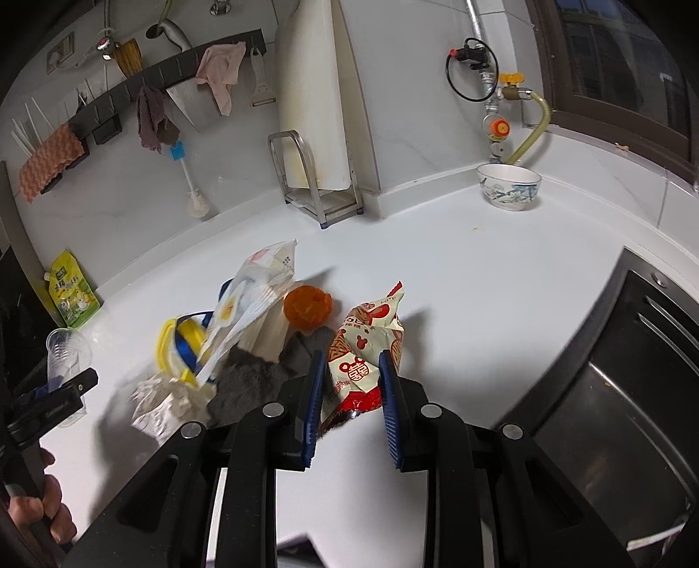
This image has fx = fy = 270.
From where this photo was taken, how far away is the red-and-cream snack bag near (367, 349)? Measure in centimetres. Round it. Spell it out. Fourteen centimetres
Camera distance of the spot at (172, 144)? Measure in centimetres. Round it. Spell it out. Thirty-six centimetres
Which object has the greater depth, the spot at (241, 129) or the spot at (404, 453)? The spot at (241, 129)
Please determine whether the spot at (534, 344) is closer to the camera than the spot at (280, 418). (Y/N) N
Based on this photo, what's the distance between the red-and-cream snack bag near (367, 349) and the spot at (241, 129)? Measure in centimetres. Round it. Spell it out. Fifty-five centimetres
